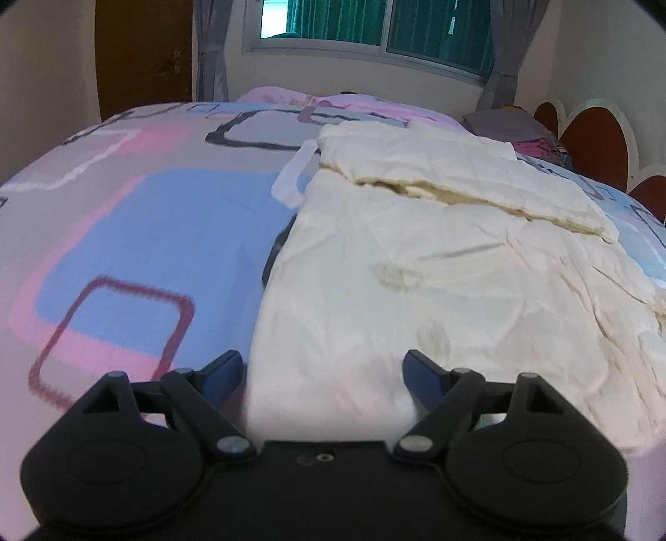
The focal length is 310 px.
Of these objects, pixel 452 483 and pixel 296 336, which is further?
pixel 296 336

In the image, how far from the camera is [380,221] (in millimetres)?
246

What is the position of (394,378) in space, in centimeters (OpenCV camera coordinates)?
(3.2, 4.6, 13.9)

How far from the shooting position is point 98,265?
0.657ft

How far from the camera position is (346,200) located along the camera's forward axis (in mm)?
264

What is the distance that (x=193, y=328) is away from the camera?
0.17 metres

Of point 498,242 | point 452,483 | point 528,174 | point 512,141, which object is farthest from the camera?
point 512,141

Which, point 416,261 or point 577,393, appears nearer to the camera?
point 577,393

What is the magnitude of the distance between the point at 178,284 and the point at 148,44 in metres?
2.15

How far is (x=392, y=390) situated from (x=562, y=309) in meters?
0.17

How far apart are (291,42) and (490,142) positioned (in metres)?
1.62

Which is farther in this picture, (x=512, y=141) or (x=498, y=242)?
(x=512, y=141)

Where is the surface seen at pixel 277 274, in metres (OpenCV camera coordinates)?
(-0.030, -0.004, 0.185)

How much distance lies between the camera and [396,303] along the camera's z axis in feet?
0.58

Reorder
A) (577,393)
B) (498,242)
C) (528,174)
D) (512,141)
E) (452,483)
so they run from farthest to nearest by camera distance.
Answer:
(512,141), (528,174), (498,242), (577,393), (452,483)

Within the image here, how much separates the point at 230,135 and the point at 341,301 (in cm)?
39.1

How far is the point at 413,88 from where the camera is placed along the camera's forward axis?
5.315 feet

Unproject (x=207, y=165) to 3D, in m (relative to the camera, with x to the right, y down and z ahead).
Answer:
(-0.147, -0.142, 0.343)

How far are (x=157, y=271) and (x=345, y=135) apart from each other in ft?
1.06

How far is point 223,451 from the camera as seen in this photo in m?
0.06

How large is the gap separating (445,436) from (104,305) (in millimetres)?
216

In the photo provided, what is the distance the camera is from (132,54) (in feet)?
4.31

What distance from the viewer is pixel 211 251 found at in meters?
0.23
